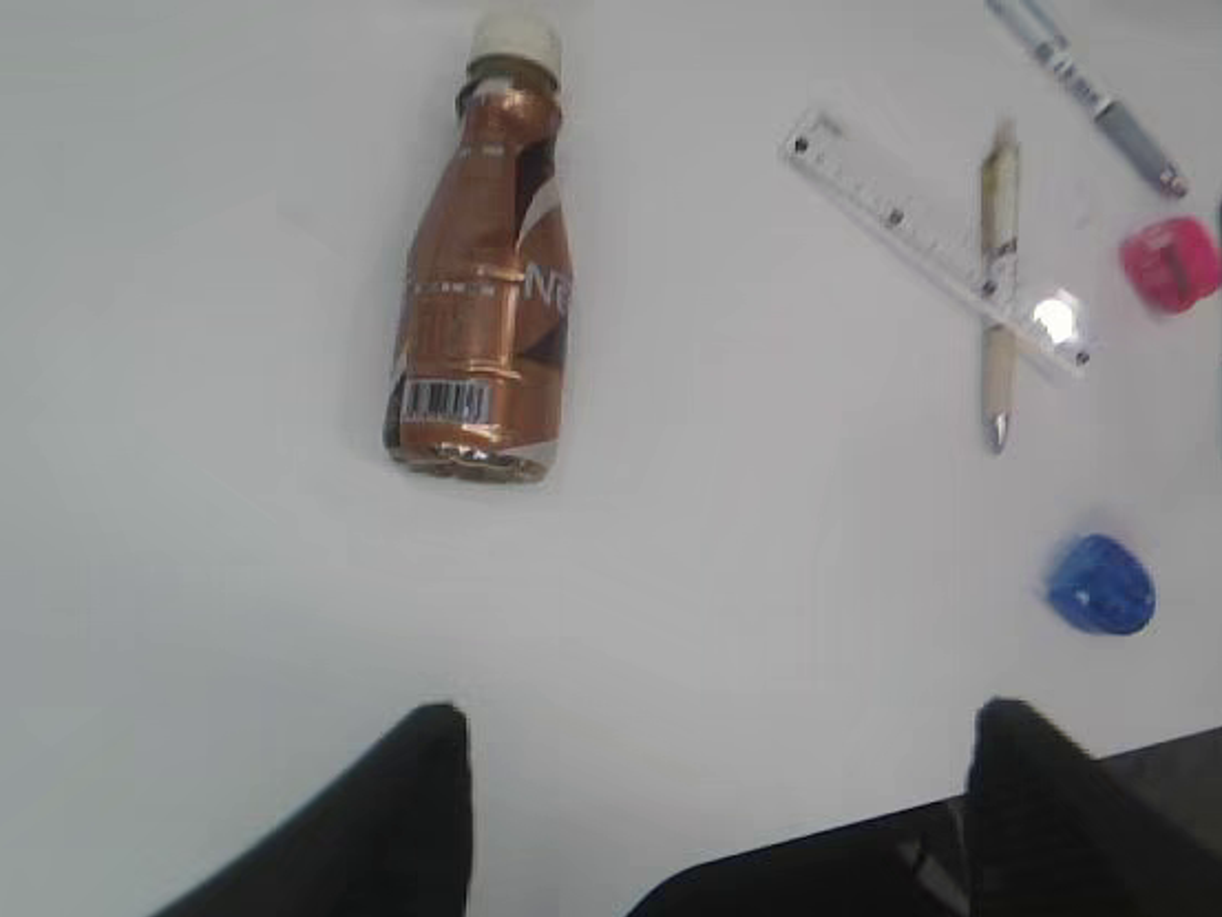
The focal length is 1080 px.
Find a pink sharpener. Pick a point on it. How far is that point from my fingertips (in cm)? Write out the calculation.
Where the fingertips would meet: pixel (722, 781), depth ~ 12.0 cm
Pink sharpener: pixel (1170, 259), depth ~ 47.2 cm
Ahead = object depth - fingertip depth = 47.2 - 12.0 = 35.2 cm
Right of the fingertips ~ 19.9 cm
Down from the fingertips ~ -13.3 cm
Distance = sqrt(ahead**2 + right**2 + down**2) = sqrt(35.2**2 + 19.9**2 + (-13.3)**2) = 42.6 cm
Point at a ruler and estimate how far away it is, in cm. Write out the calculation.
Location: (860, 177)
Edges: (793, 129), (1090, 358)
Apparent size = sqrt((1090 - 793)**2 + (358 - 129)**2) = 375 px
Physical size ~ 16.0 cm
Depth = focal length * physical size / apparent size = 1080 * 16.0 / 375 = 46.1 cm
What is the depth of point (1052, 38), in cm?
48.5
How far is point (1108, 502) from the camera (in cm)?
47.6
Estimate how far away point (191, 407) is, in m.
0.378
